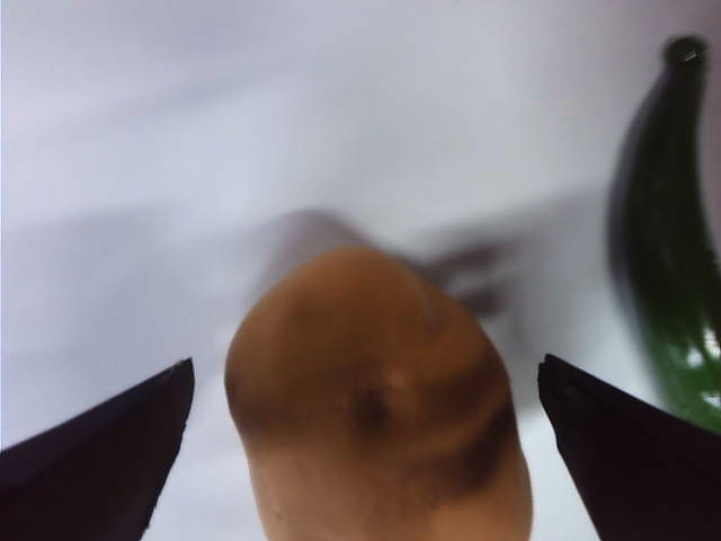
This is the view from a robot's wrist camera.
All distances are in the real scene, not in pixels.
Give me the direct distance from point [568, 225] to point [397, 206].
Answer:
I get 5.7 centimetres.
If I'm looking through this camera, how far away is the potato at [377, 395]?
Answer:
Its depth is about 9.9 centimetres.
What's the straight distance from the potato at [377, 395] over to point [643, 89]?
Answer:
Best guess: 14.0 centimetres.
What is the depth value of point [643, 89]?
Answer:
Roughly 16.8 centimetres.
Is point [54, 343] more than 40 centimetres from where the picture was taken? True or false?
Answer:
False
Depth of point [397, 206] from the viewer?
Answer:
Roughly 16.5 centimetres.
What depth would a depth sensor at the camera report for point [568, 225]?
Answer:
17.0 centimetres from the camera.
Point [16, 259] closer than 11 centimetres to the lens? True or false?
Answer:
False
